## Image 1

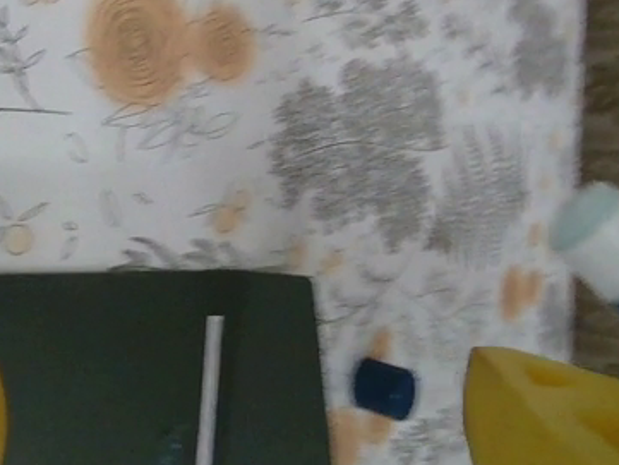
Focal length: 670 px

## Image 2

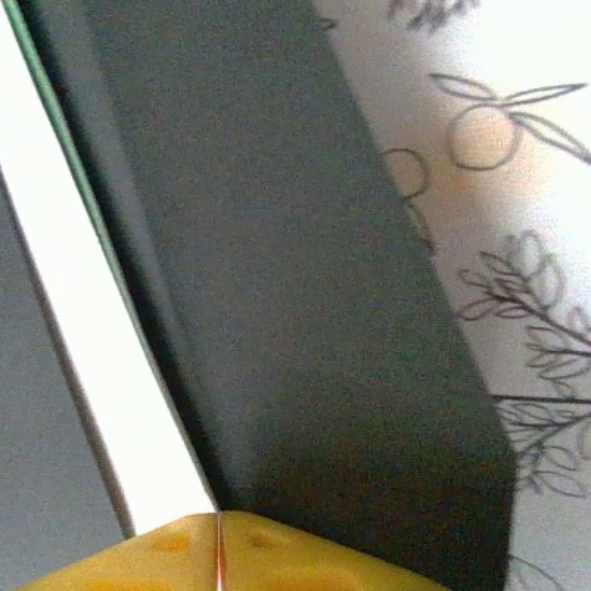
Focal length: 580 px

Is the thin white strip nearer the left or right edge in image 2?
left
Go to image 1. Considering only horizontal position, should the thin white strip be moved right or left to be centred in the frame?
right
